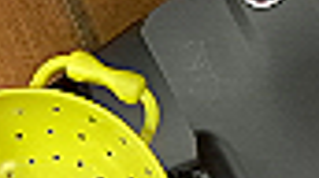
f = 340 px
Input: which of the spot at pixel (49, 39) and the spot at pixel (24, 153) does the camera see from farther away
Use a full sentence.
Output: In this photo, of the spot at pixel (49, 39) and the spot at pixel (24, 153), the more distant one is the spot at pixel (49, 39).
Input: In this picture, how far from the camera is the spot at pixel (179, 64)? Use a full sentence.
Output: The estimated depth of the spot at pixel (179, 64) from the camera is 47 cm.
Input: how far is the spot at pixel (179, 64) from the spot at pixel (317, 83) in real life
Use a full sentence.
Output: The real-world distance between the spot at pixel (317, 83) and the spot at pixel (179, 64) is approximately 17 cm.
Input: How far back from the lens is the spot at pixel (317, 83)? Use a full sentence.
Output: Seen from the camera, the spot at pixel (317, 83) lies at a depth of 40 cm.
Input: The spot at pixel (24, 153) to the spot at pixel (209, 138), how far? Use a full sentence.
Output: The distance of the spot at pixel (24, 153) from the spot at pixel (209, 138) is about 34 cm.
